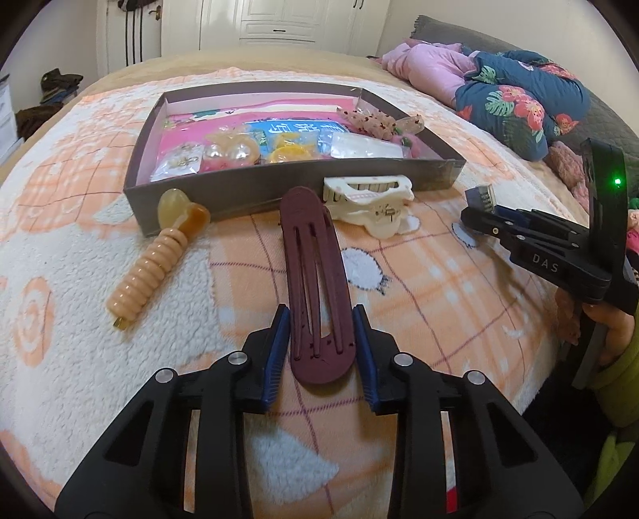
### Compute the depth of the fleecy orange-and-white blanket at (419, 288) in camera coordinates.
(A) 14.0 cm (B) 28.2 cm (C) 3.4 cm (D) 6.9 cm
A

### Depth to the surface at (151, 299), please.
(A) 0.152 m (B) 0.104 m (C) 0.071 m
B

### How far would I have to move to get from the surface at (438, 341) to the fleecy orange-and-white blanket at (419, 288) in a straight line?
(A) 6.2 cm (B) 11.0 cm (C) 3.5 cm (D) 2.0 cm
C

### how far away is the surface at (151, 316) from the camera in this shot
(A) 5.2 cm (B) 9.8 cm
B

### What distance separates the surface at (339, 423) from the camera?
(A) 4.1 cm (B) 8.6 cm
B

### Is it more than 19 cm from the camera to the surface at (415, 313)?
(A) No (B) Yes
A

